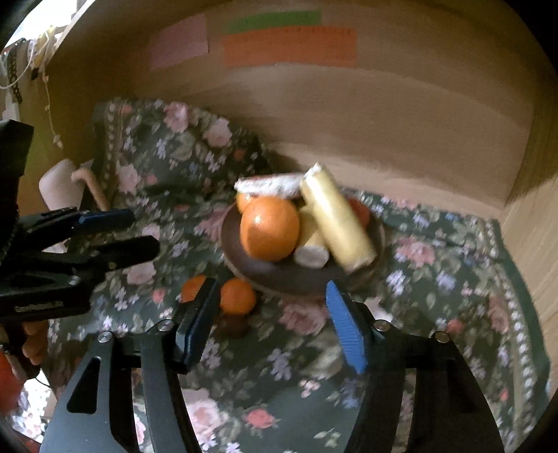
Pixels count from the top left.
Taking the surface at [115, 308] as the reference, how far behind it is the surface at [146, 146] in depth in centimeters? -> 9.7 centimetres more distance.
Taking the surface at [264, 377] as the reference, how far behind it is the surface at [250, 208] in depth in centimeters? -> 6.2 centimetres more distance.
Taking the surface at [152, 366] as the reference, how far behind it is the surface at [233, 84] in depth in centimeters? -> 24.8 centimetres more distance.
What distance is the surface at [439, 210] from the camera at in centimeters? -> I'd estimate 29.0 centimetres.
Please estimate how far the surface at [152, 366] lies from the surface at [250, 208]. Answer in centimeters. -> My estimate is 16.8 centimetres.
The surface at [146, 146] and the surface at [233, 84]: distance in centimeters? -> roughly 17.1 centimetres
